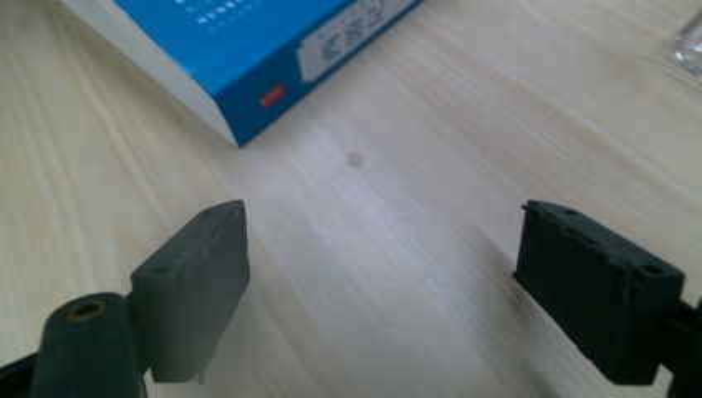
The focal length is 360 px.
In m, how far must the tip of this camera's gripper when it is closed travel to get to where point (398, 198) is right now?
0.016

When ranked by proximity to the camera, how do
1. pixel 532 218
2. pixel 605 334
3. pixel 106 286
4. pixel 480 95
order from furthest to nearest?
pixel 480 95
pixel 106 286
pixel 532 218
pixel 605 334

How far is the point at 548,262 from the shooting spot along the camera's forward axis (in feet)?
0.264

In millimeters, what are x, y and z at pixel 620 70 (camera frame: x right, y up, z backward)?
(111, 53, -147)

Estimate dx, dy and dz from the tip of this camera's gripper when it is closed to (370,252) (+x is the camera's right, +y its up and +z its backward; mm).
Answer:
(-3, -11, -3)

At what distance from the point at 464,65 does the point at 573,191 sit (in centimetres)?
6.8

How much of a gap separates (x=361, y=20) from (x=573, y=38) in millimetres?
95

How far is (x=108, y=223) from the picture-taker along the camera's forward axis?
0.126 meters

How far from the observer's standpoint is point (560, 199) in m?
0.121

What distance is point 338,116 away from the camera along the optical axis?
14.3 cm

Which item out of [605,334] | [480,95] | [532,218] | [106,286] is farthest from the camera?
[480,95]

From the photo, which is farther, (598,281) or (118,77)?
(118,77)

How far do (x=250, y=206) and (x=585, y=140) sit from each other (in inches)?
4.89

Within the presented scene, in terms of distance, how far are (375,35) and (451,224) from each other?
0.307 ft

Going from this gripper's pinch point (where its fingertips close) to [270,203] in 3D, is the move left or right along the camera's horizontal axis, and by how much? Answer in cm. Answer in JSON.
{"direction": "left", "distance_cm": 3.7}

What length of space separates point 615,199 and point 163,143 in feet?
0.545

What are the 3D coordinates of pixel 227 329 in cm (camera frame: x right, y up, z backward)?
(-3.7, -3.9, -10.7)

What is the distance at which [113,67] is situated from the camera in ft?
0.543

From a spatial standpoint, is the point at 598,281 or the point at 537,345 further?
the point at 537,345

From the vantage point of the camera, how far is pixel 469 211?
0.121 m

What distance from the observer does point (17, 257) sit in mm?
121

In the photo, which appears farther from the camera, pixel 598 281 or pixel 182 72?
pixel 182 72

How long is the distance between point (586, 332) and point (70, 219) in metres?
0.159

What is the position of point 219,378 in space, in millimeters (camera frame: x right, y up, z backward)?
(-37, -51, -100)

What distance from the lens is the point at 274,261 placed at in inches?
4.57

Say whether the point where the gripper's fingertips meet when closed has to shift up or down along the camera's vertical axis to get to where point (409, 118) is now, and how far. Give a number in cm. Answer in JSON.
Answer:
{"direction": "up", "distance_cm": 3.8}

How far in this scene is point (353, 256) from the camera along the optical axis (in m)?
0.115
